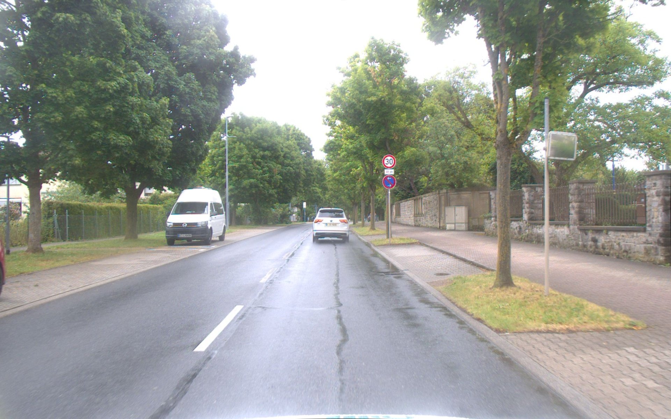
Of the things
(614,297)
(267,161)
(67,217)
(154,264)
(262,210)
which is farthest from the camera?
(262,210)

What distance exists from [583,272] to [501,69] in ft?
15.6

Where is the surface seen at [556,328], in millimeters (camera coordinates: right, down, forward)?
(2668, 1445, 6977)

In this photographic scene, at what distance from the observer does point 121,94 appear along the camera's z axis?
1725 cm

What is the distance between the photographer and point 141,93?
18659mm

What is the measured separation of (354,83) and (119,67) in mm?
9814

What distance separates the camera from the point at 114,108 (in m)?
16.9

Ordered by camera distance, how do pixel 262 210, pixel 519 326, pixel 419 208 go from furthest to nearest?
pixel 262 210 > pixel 419 208 > pixel 519 326

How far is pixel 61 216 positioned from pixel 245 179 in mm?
22392

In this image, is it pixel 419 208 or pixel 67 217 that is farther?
pixel 419 208

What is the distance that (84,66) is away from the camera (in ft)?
67.3

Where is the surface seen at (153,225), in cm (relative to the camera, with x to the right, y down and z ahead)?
(-1426, 140, 4290)

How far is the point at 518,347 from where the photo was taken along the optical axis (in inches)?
246

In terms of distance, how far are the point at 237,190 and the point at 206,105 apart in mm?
24881

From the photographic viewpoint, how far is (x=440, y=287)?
11041 millimetres

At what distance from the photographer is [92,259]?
55.2 ft

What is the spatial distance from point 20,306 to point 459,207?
29.2 metres

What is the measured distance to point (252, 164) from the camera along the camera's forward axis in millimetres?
50394

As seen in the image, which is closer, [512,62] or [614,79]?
[512,62]

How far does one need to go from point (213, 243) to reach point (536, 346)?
67.4ft

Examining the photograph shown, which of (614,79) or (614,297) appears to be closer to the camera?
(614,297)

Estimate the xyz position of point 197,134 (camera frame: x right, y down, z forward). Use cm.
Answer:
(-670, -320, 2638)

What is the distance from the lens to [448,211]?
117ft
